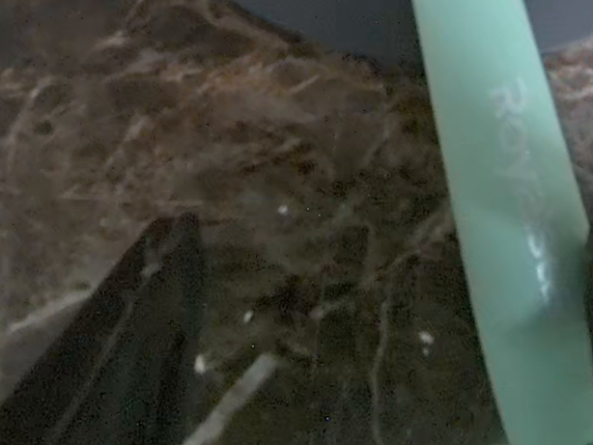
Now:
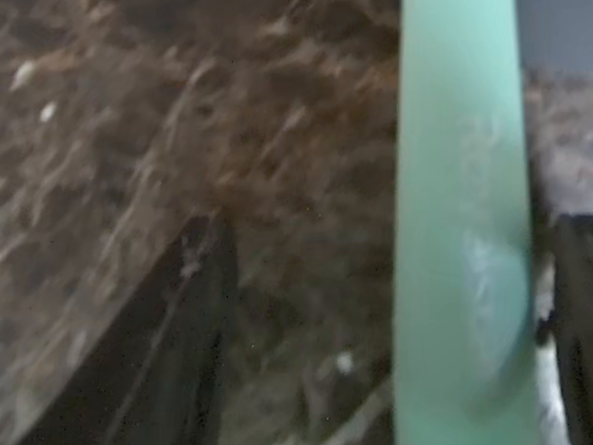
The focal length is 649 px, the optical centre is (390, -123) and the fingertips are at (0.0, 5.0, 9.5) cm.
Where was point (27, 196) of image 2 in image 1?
out of view
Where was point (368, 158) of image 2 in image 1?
[213, 161]
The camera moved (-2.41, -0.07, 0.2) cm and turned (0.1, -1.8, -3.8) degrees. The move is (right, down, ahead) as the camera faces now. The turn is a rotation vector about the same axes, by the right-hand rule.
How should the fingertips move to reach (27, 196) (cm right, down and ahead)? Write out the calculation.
Match in image 1: out of view, so can't triangulate
Estimated depth ≈ 9.6 cm
Right of the camera ≈ -5.4 cm
Down from the camera ≈ 4.4 cm
Offset = (right, down, depth) - fingertips = (-5.4, 4.4, 9.6) - (0.0, 5.0, 9.5) = (-5.4, -0.6, 0.1) cm
Would the fingertips close on that exact spot? no
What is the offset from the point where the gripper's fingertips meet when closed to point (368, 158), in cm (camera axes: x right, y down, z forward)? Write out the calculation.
Match in image 1: (213, 161)
Lens distortion: small
With the camera's turn undone = (213, 161) rotated by (-0.1, 1.8, 3.8) degrees = (216, 148)
Disparity in x = 216 - 368 = -152 px
Pixels from centre = 216 - 390 = -174 px
Depth = (focal length · move right - pixels from centre · move ahead) / disparity = (649 · (-2.41) - (-174) · 0.2) / (-152) = (-1564.09 - (-34.8)) / (-152) = -1529.29 / (-152) = 10.1 cm
Right of the camera ≈ -0.4 cm
Down from the camera ≈ 4.1 cm
Offset = (right, down, depth) - fingertips = (-0.4, 4.1, 10.1) - (0.0, 5.0, 9.5) = (-0.4, -0.9, 0.6) cm
Would the fingertips close on that exact spot? maybe
